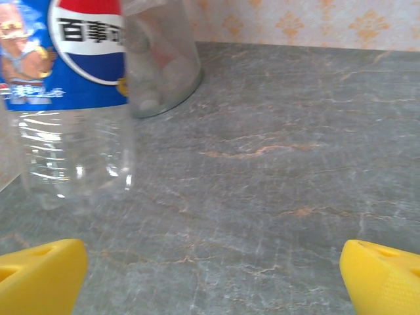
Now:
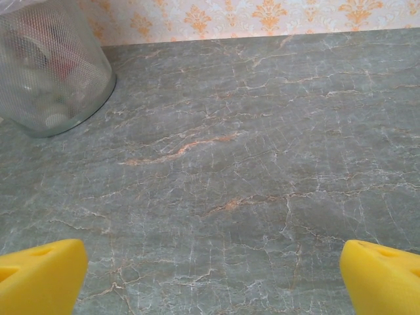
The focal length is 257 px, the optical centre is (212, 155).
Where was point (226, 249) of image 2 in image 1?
[293, 250]
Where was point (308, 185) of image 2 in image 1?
[385, 208]
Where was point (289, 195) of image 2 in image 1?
[363, 214]
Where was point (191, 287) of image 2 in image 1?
[255, 276]
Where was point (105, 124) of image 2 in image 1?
[190, 114]
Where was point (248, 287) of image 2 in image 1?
[310, 290]
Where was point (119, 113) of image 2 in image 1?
[203, 106]
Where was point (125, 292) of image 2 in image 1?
[196, 266]
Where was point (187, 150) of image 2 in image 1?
[264, 152]
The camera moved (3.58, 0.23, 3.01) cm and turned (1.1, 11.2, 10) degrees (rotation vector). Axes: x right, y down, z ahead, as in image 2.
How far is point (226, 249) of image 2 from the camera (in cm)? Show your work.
In image 1: (293, 250)
Lens distortion: small
Corrected for the turn = (293, 250) rotated by (-1.1, -11.2, -10) degrees = (256, 240)
Parallax in x = 256 - 226 = 30 px
Pixels from centre = 256 - 212 = 44 px
Depth = (focal length * move right - pixels from centre * move ahead) / parallax = (257 * 3.58 - 44 * 3.01) / 30 = (920.06 - 132.44) / 30 = 787.62 / 30 = 26.3 cm
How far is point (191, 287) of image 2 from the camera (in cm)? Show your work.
In image 1: (255, 276)
Lens distortion: small
Corrected for the turn = (255, 276) rotated by (-1.1, -11.2, -10) degrees = (225, 275)
Parallax in x = 225 - 191 = 34 px
Pixels from centre = 225 - 212 = 13 px
Depth = (focal length * move right - pixels from centre * move ahead) / parallax = (257 * 3.58 - 13 * 3.01) / 34 = (920.06 - 39.13) / 34 = 880.93 / 34 = 25.9 cm
